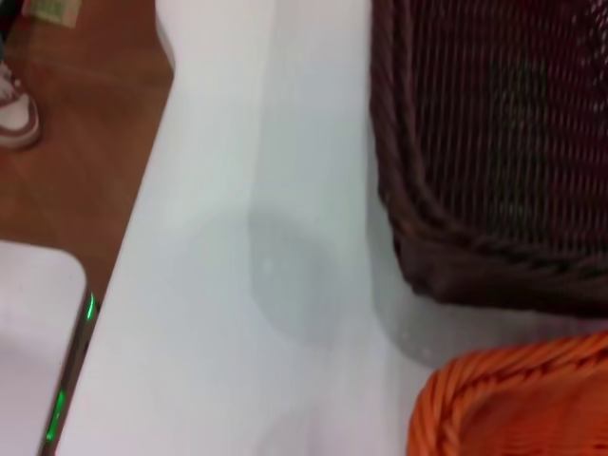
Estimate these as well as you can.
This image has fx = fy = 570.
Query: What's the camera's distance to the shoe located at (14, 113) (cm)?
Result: 104.7 centimeters from the camera.
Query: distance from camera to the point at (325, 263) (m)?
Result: The camera is 0.289 meters from the point at (325, 263).
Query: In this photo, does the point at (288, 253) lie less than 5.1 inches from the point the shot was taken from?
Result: No
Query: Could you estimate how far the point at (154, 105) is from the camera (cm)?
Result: The depth is 115.9 centimeters.
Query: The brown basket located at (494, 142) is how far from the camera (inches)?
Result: Maybe 13.2 inches.
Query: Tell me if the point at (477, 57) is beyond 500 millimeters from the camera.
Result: No
